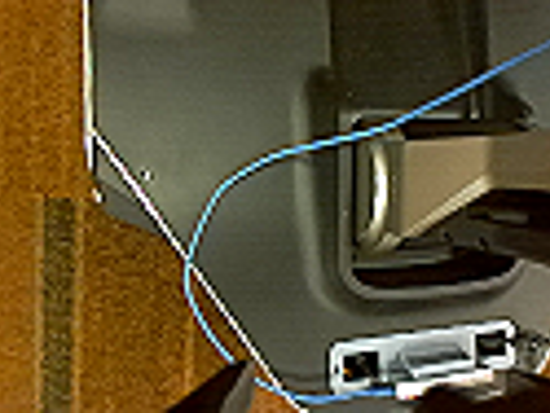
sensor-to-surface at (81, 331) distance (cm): 67.9
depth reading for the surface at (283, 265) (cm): 38.4
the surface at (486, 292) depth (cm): 43.4
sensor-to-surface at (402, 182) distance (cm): 29.3
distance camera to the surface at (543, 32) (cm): 45.7
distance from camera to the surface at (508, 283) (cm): 44.0
